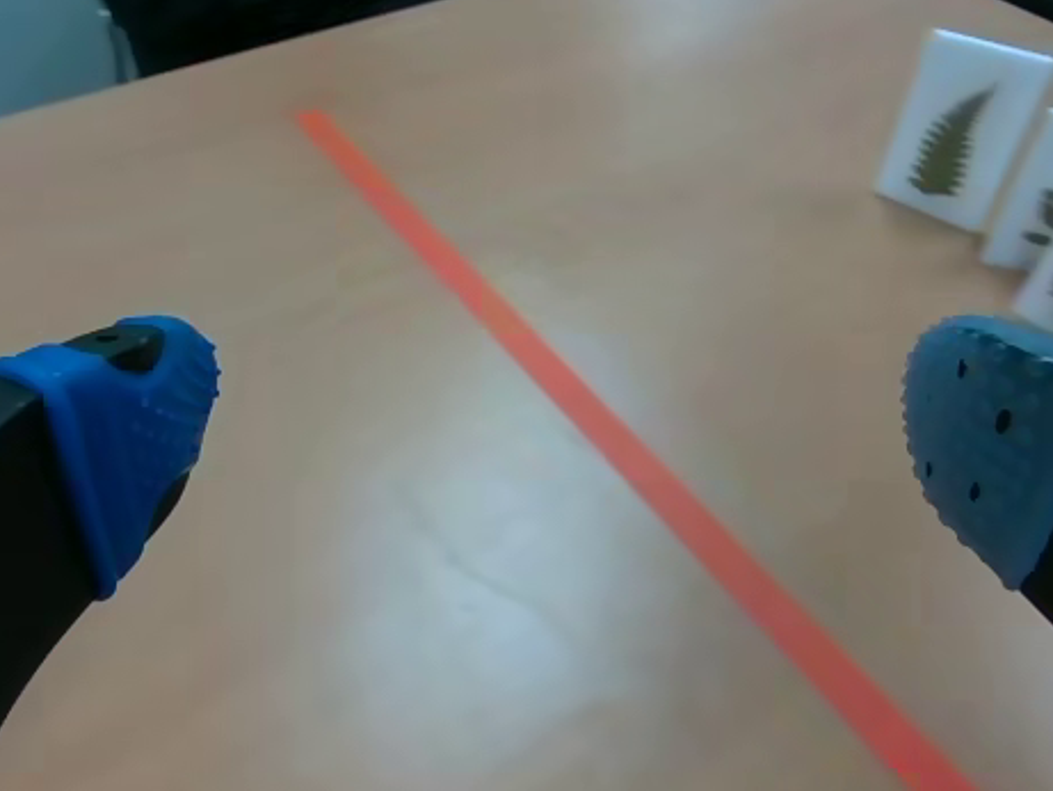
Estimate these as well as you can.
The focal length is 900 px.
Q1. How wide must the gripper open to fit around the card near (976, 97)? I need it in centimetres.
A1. 6.2 cm

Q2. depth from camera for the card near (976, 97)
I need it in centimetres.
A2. 49.0 cm

